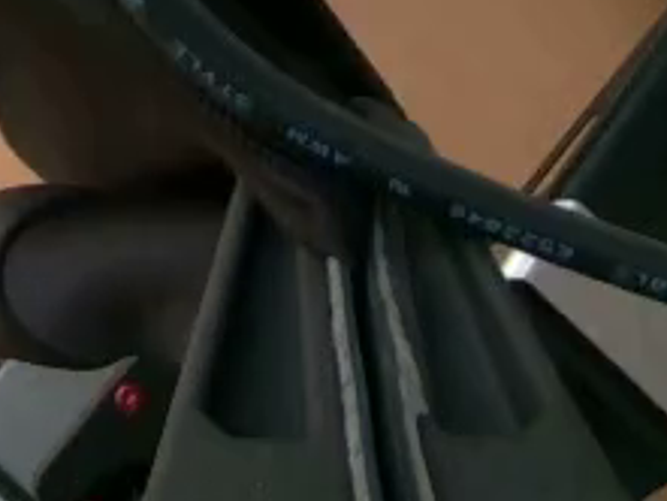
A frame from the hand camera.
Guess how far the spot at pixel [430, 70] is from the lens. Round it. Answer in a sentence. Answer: Measured from the camera, the spot at pixel [430, 70] is 155 centimeters away.
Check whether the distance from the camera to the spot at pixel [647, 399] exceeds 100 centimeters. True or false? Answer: False
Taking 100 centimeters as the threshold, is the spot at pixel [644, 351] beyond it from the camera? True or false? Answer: False
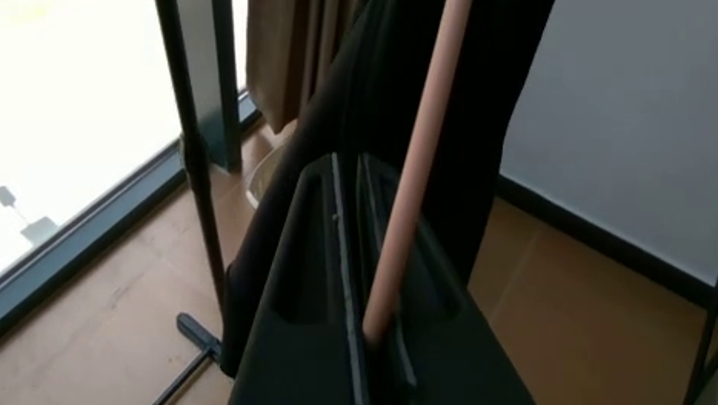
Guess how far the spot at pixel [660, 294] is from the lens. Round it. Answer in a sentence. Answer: Measured from the camera, the spot at pixel [660, 294] is 155 centimeters away.
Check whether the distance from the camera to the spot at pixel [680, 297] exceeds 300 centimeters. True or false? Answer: False
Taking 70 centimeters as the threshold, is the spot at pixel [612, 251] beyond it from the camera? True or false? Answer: True
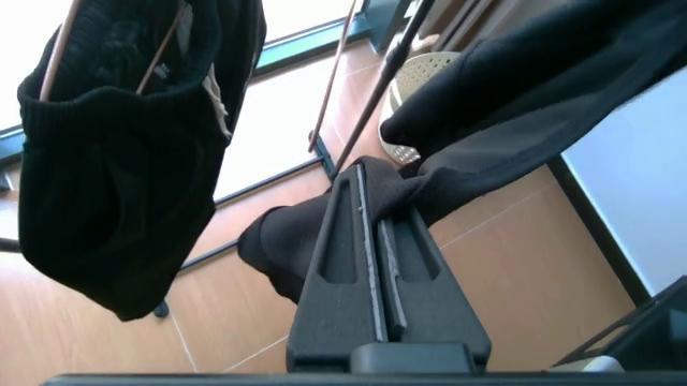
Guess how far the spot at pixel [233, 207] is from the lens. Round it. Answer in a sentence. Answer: Measured from the camera, the spot at pixel [233, 207] is 132 centimeters away.
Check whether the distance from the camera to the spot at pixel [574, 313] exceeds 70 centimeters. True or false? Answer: True
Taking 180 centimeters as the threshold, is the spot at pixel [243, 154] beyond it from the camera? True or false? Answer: False
